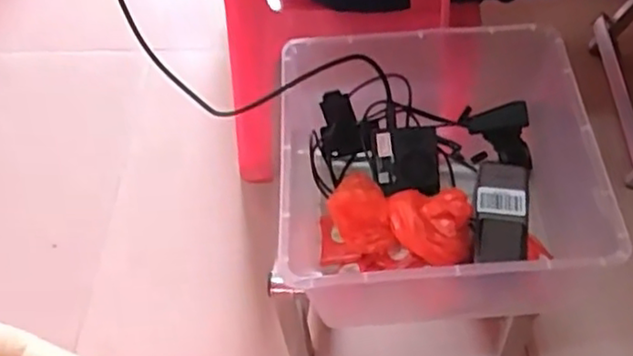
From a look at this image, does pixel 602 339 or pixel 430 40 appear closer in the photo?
pixel 430 40

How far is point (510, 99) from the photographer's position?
0.799 metres

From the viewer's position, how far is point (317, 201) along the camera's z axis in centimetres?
77.7

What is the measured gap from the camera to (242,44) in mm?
873

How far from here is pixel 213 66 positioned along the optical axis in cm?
124.4

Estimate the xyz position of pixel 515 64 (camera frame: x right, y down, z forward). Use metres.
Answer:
(0.227, -0.130, 0.762)

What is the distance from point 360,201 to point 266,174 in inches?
15.74

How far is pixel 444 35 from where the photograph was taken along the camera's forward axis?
29.37 inches

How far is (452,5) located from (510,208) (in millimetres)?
260

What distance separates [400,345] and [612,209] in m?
0.377

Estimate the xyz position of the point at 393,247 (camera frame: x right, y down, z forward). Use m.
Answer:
(0.081, 0.073, 0.714)

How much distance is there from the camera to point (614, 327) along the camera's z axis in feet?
2.938

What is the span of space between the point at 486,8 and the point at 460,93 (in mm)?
434

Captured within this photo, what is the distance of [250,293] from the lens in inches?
63.21

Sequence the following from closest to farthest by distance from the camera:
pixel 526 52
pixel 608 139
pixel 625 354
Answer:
pixel 526 52 → pixel 625 354 → pixel 608 139

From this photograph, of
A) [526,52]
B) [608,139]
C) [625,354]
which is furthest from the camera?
[608,139]

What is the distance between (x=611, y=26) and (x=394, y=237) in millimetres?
732

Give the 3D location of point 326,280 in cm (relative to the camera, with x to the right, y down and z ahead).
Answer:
(0.9, 8.6, 56.9)

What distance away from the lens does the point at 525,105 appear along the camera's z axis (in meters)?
0.800

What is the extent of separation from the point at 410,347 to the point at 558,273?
1.137 feet

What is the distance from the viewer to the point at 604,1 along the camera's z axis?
1148 mm

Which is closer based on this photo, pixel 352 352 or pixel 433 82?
pixel 433 82
